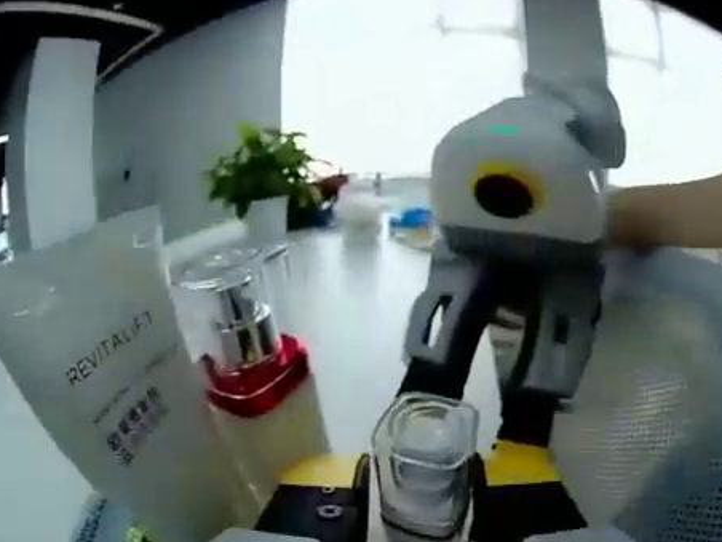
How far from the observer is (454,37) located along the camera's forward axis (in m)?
1.864

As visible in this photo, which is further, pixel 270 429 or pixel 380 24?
pixel 380 24

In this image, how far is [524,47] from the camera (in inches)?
69.94

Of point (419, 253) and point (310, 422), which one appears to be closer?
point (310, 422)

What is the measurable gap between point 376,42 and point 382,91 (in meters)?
0.397

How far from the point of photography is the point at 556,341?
11.9 centimetres

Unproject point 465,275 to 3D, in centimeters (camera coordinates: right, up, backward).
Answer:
(4.9, -0.2, -15.4)

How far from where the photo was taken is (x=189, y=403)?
85mm

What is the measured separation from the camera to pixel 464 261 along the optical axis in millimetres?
158

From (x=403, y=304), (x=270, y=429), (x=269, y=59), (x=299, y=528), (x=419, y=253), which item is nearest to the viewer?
(x=299, y=528)

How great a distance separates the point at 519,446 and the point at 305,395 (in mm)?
82

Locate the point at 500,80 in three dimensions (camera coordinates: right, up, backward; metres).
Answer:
(0.884, 1.324, -1.898)

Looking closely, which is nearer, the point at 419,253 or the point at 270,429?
the point at 270,429

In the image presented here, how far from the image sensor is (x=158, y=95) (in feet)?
7.281

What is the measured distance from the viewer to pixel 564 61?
1.673 metres

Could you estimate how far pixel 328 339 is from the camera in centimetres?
39.1

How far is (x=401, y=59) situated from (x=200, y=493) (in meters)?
2.460

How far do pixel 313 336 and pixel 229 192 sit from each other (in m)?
0.701

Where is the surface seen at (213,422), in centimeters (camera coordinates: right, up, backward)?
(-4.9, -4.6, -9.3)

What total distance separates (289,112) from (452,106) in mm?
1126

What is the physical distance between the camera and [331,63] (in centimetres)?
207.0

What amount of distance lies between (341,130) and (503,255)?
229.0cm

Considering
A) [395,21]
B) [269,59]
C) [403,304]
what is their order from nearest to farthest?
[403,304] < [395,21] < [269,59]
